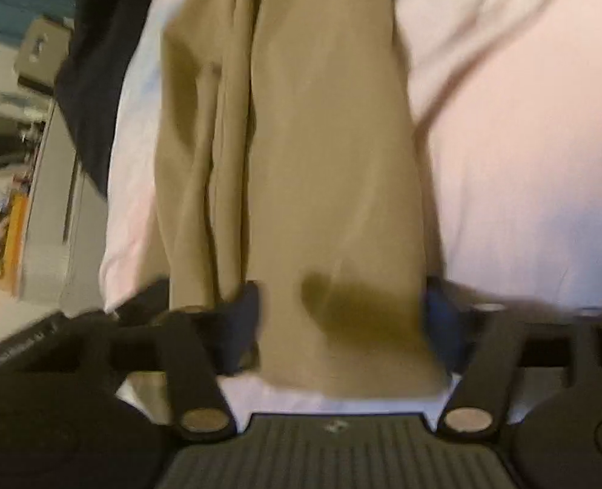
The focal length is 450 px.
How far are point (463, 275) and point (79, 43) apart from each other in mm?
666

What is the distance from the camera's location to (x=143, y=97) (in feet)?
1.694

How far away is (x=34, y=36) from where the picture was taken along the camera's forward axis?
118.8cm

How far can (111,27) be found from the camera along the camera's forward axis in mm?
572

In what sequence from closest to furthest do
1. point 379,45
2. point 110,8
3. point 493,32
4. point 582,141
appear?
point 582,141 → point 493,32 → point 379,45 → point 110,8

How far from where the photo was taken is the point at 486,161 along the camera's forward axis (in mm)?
136

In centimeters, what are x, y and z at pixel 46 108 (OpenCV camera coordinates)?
(-99.1, -48.4, 148.0)

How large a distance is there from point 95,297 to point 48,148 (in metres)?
0.470

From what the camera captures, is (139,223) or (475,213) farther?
(139,223)

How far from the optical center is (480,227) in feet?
0.447

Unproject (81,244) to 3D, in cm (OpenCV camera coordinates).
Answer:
(-62.9, 1.7, 118.5)

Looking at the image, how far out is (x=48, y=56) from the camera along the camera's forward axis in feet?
3.944

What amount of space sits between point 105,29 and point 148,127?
0.789 ft

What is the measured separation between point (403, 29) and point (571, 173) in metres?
0.098

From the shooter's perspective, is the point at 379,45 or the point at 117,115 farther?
the point at 117,115

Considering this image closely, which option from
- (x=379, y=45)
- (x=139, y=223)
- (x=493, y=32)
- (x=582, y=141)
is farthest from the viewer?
(x=139, y=223)

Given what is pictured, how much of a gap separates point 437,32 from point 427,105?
3.0cm

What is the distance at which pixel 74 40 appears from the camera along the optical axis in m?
0.585

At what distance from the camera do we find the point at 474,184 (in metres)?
0.139

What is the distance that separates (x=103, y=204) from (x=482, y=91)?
130.3 centimetres

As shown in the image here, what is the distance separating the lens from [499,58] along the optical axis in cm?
13.3

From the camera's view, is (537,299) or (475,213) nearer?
(537,299)

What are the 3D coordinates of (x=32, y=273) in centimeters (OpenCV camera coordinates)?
(-75.7, 10.6, 110.9)
